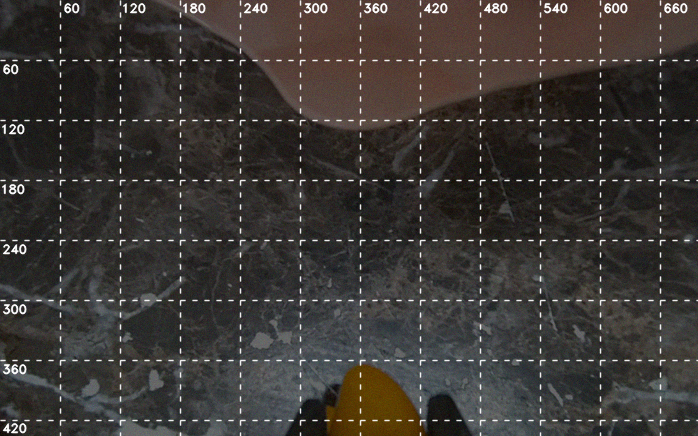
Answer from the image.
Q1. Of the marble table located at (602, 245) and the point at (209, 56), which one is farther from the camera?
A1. The point at (209, 56)

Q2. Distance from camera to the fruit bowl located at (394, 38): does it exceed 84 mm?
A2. Yes

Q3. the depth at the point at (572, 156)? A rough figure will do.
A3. 155 mm

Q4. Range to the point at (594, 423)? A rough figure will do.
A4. 162 mm

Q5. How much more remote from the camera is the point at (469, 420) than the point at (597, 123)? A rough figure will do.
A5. 23 mm

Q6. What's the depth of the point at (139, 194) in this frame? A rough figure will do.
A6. 204 mm

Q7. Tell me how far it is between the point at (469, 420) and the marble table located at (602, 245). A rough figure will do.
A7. 94 mm

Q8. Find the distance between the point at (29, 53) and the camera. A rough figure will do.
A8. 213 mm

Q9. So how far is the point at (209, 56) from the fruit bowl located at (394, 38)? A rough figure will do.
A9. 100 mm

